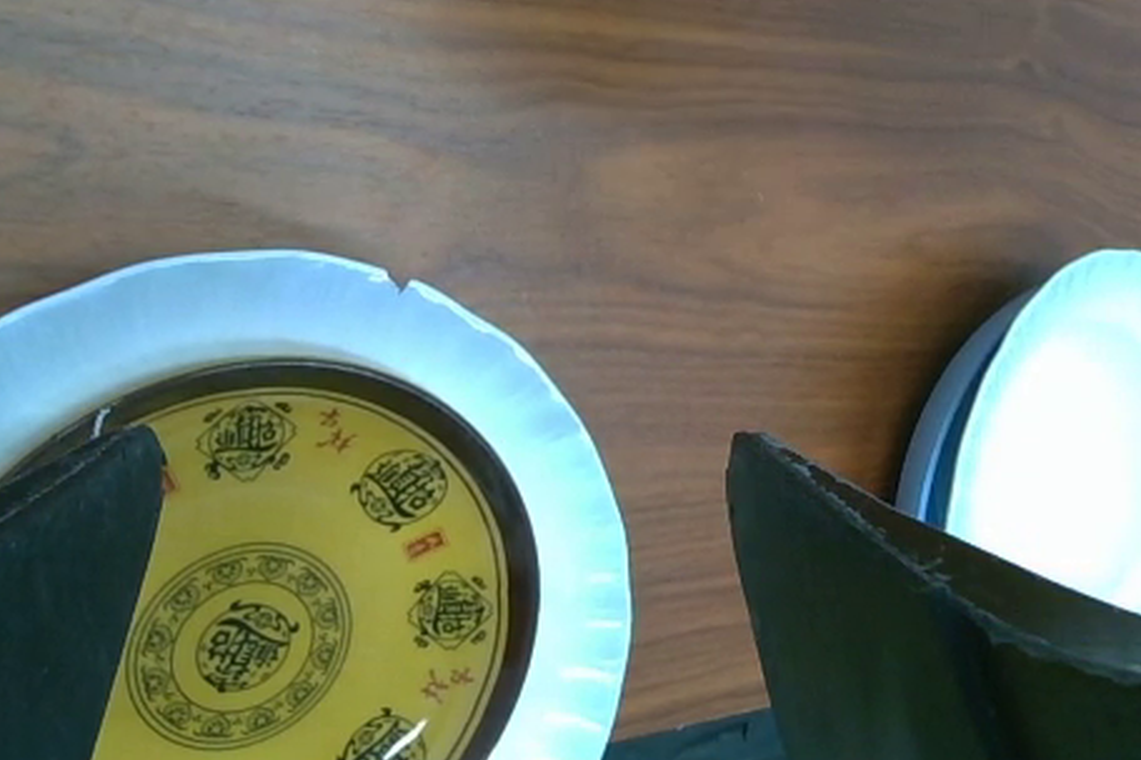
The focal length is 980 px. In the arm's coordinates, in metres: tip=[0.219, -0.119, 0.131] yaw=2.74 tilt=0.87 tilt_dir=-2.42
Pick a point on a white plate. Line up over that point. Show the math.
White plate: pixel (156, 321)
Going straight down, the gripper lands at: (290, 373)
Gap right in the picture ≈ -0.030 m
Gap up in the picture ≈ 0.013 m
Picture right, in the arm's axes = (cos(yaw), sin(yaw)) = (cos(2.74), sin(2.74)) = (-0.920, 0.391)
Picture up, in the arm's axes = (-sin(yaw), cos(yaw)) = (-0.391, -0.920)
Move = gap right × picture right + gap up × picture up = -0.030 × (-0.920, 0.391) + 0.013 × (-0.391, -0.920) = (0.023, -0.024) m
New position = tip + move = (0.219, -0.119) + (0.023, -0.024) = (0.242, -0.143) m
Distance to move = √(0.023² + (-0.024)²) = 0.033 m
Lined up to begin with (within 0.02 m)? 0.033 ≥ 0.02, so no
